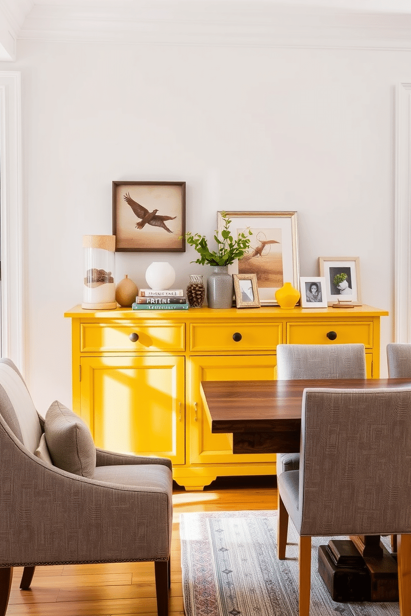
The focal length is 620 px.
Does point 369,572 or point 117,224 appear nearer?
point 369,572

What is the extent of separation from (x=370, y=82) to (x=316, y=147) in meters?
0.55

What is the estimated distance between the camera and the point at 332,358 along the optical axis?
9.66ft

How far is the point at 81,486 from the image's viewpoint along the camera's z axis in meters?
2.06

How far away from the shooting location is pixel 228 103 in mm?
3919

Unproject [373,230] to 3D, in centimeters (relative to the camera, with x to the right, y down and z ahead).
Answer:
(110, -50, 403)

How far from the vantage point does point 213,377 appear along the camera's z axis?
11.6 feet

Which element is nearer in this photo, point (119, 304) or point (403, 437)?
point (403, 437)

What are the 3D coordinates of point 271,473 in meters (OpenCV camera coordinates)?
(0.38, 0.95, 3.55)

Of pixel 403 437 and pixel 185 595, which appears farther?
pixel 185 595

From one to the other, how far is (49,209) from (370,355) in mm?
2144

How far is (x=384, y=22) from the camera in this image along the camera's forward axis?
3.88 m

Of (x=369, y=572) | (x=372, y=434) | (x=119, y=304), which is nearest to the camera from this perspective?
(x=372, y=434)

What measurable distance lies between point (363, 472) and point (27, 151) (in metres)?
2.87

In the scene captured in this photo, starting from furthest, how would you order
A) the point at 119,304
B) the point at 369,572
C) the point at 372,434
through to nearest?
the point at 119,304
the point at 369,572
the point at 372,434

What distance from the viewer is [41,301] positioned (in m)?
3.90

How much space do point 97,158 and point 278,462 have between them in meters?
2.21

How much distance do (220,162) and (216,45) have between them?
721 mm

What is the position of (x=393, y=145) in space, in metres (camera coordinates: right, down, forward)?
(1.22, -1.05, 3.99)

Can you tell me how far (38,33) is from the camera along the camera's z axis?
380 centimetres

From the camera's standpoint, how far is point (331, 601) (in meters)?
2.36

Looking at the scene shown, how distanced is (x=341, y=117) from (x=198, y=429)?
7.15 feet

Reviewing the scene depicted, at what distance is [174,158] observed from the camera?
3.92 m
